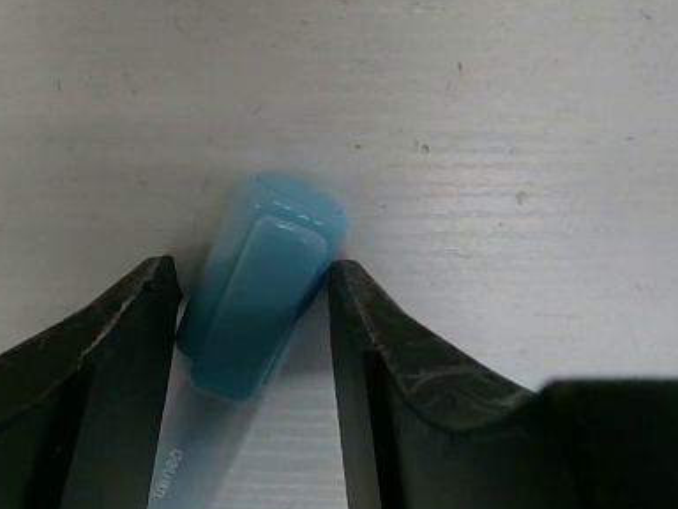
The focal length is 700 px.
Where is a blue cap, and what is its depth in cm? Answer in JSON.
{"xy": [262, 288], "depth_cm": 14.0}
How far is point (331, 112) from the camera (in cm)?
13.9
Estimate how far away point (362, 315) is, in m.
0.107
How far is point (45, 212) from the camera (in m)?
0.145
